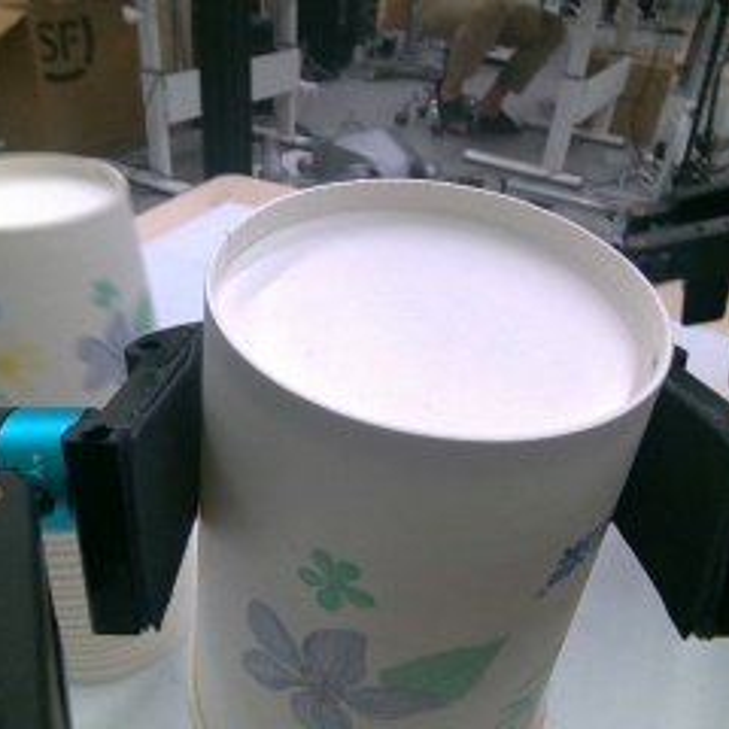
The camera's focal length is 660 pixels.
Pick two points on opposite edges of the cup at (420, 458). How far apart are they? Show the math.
Real size: about 5.2 cm
Edges: (205, 449), (627, 468)
Size in pixels = sqrt((627 - 205)^2 + (468 - 449)^2) = 422 px
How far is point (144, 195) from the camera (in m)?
2.222
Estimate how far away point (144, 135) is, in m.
2.562
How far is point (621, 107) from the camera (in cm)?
306.4
